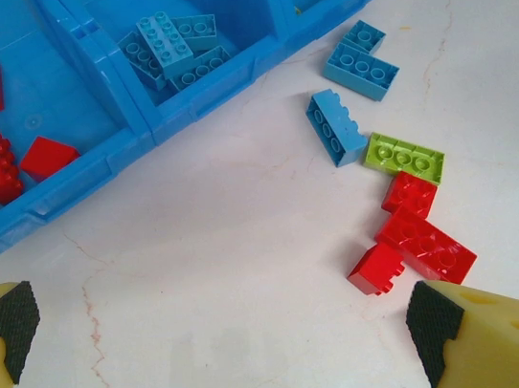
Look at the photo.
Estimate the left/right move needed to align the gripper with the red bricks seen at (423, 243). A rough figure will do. 16cm to the right
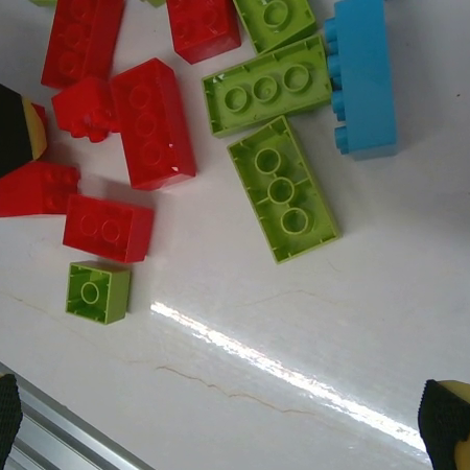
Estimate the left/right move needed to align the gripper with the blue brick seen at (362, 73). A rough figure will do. 6cm to the right
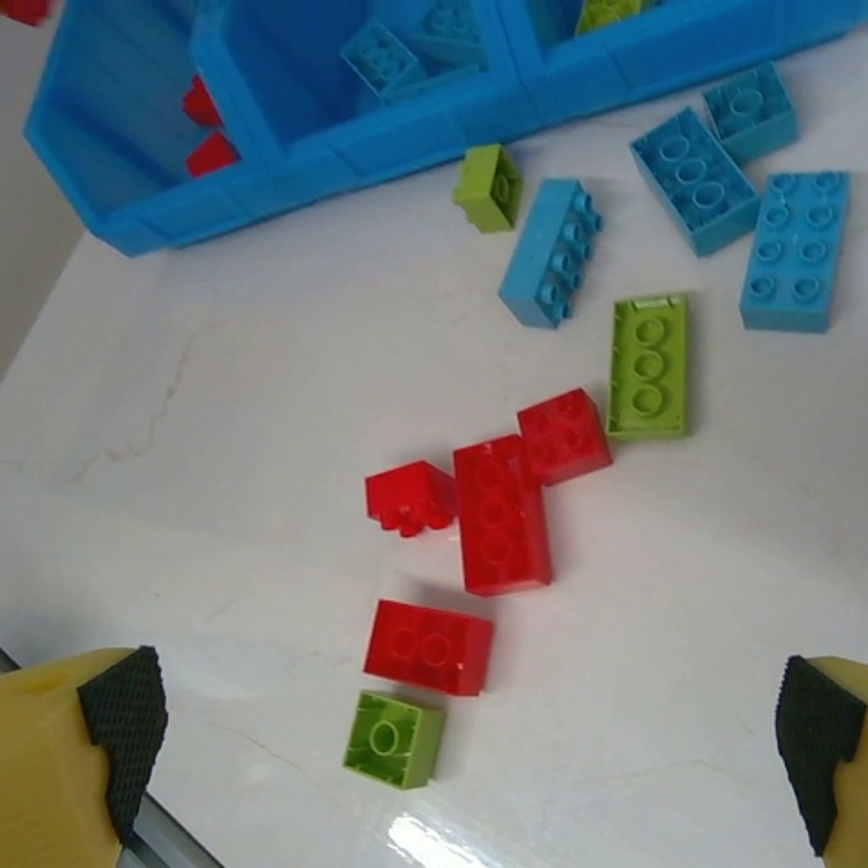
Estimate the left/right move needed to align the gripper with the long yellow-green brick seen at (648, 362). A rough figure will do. 8cm to the right
